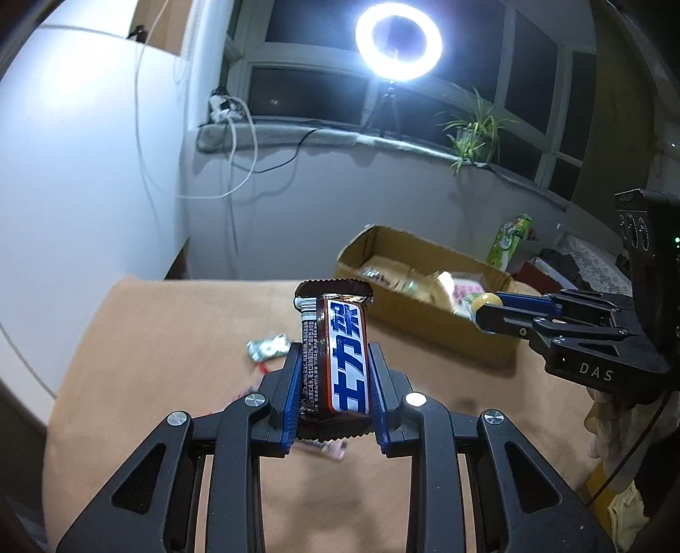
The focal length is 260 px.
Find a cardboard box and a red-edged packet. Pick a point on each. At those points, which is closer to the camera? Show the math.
Cardboard box: at (440, 327), depth ~ 28.6 cm
Red-edged packet: at (336, 394), depth ~ 8.9 cm
Depths: 8.9 < 28.6
Closer to the camera: red-edged packet
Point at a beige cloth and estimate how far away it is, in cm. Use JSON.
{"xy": [161, 348], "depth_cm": 23.7}
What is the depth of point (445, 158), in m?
0.689
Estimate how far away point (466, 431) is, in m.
0.062
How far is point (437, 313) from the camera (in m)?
0.275
